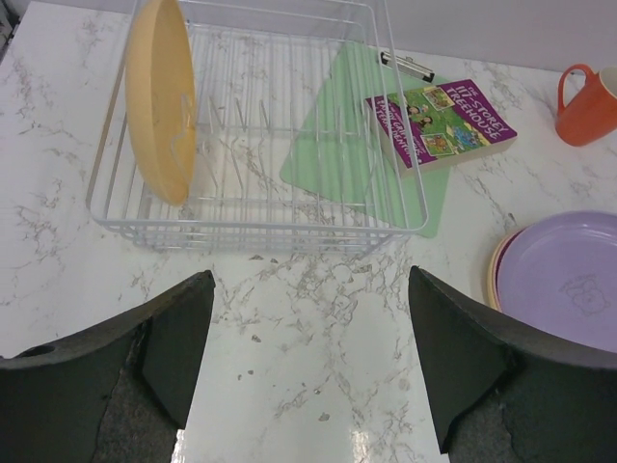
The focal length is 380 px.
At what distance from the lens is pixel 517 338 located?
8.1cm

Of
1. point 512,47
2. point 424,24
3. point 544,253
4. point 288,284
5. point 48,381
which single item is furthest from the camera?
point 512,47

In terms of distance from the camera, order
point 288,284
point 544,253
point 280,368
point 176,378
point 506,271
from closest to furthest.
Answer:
point 176,378 < point 280,368 < point 288,284 < point 506,271 < point 544,253

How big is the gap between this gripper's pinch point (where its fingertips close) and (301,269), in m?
0.291

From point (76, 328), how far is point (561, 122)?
0.731 metres

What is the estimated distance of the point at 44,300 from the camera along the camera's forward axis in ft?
1.240

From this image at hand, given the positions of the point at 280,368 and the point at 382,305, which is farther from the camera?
the point at 382,305

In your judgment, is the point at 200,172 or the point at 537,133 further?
the point at 537,133

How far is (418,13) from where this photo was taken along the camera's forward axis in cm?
58.6

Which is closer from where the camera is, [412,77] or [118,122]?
[118,122]

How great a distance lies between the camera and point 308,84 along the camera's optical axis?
57.0 centimetres

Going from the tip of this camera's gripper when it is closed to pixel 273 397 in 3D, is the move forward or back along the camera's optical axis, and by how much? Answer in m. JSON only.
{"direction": "forward", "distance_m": 0.225}

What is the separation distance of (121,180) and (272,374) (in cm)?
28.6

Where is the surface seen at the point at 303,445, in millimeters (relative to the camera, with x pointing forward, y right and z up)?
(361, -10, -204)

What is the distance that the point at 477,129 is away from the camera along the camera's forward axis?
54.9 cm

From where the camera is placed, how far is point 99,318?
38.0 centimetres

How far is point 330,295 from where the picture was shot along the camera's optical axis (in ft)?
1.414

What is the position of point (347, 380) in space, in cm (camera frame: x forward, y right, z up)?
(39.4, 3.5, -15.5)

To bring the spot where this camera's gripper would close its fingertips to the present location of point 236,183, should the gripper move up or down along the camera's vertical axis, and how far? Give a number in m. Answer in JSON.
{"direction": "up", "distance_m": 0.079}

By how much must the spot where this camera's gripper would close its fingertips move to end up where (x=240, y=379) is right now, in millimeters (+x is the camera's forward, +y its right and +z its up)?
(227, -72, -129)

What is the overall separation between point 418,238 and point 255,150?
24.1 cm

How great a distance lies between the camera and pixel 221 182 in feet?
1.543

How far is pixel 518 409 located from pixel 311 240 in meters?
0.390

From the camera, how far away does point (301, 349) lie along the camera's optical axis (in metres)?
0.399

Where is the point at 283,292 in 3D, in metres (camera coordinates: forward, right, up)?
(0.423, -0.034, -0.067)

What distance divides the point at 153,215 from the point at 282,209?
0.151 meters

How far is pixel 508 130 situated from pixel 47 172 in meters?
0.617
